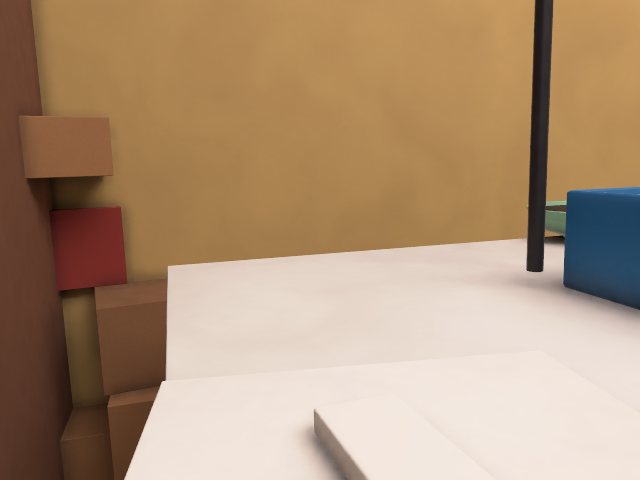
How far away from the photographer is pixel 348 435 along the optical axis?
0.305 meters

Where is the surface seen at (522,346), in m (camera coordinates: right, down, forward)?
(0.204, 0.107, 0.522)

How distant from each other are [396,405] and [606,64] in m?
1.954

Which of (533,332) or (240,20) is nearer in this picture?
(533,332)

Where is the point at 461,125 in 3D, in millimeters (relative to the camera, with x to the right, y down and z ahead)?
(473, -383, 1736)

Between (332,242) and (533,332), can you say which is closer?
(533,332)

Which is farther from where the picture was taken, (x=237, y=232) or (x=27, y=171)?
(x=237, y=232)

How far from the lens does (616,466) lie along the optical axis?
29.7 cm

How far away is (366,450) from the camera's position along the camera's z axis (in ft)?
0.946

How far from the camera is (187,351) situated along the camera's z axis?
534 mm

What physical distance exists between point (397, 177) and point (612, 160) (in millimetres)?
867

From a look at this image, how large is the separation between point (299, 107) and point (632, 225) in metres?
1.115

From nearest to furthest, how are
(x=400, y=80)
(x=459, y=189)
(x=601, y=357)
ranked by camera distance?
(x=601, y=357) < (x=400, y=80) < (x=459, y=189)

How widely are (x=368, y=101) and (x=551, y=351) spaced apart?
1256 millimetres

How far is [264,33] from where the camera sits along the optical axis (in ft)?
4.987

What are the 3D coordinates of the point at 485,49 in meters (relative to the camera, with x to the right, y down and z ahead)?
(0.549, -0.632, 1.723)

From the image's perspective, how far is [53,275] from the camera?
4.548 feet

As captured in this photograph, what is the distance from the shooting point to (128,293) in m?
1.370

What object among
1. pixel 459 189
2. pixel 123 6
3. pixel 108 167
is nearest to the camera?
pixel 108 167

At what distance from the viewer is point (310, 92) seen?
1581 millimetres

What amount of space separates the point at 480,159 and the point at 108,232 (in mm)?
1210

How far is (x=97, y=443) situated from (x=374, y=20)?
144.7 centimetres

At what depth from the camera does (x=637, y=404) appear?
395 millimetres
